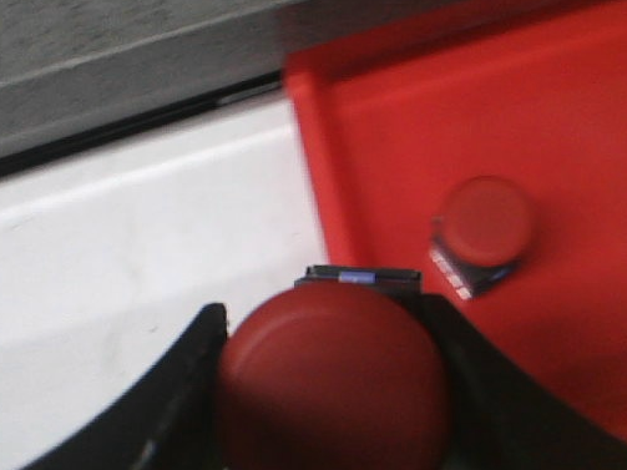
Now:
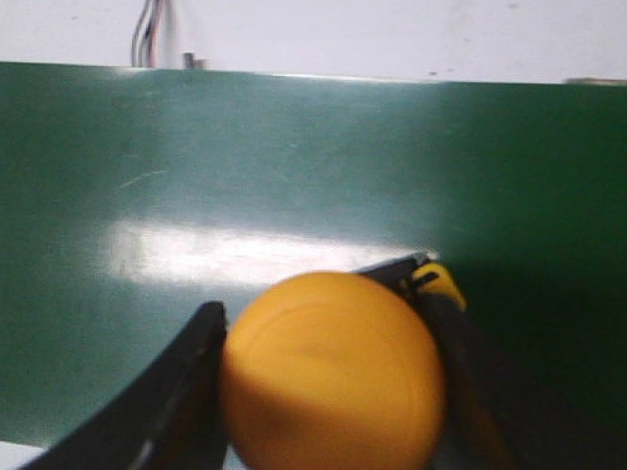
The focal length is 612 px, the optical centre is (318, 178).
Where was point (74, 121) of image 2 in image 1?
out of view
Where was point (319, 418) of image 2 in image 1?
moved
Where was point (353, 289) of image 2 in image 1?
moved
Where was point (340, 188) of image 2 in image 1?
out of view
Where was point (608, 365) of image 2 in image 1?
out of view
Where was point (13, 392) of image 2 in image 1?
out of view
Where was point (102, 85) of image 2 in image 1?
out of view
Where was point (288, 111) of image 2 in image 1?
out of view
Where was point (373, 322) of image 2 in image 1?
moved
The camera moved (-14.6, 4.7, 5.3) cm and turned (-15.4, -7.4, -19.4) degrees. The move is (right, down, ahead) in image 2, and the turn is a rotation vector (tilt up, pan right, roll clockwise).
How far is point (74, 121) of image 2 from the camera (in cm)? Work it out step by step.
Same point in image 1: out of view, so can't triangulate
Estimated depth ≈ 24.8 cm
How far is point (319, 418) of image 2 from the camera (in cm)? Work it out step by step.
Same point in image 1: it moved, so can't triangulate
Estimated depth ≈ 8.8 cm
